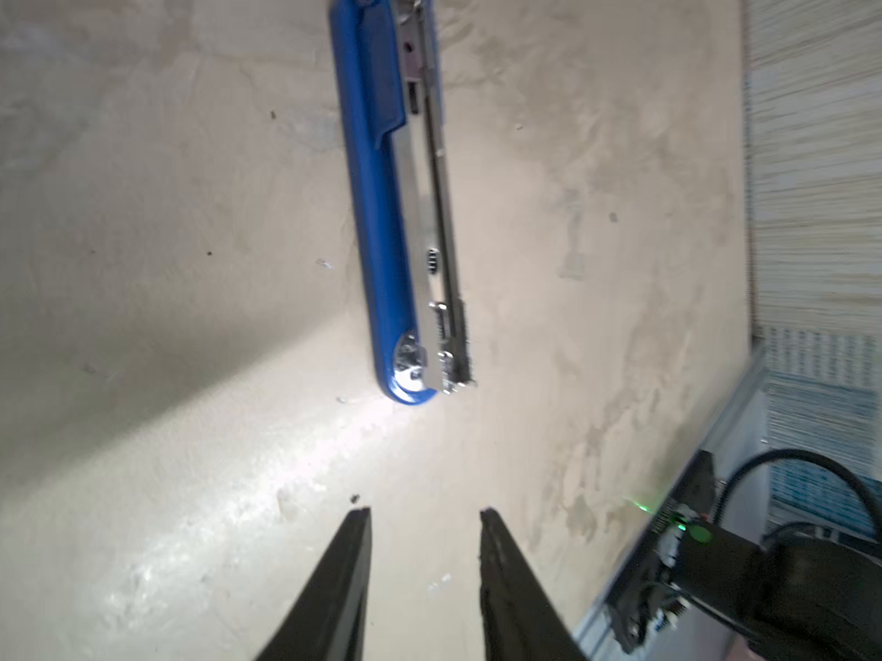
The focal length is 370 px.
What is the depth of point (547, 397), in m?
0.237
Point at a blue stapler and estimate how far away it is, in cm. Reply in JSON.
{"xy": [386, 60], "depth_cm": 13.1}
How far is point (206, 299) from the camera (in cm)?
12.5
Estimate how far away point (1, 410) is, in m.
0.101
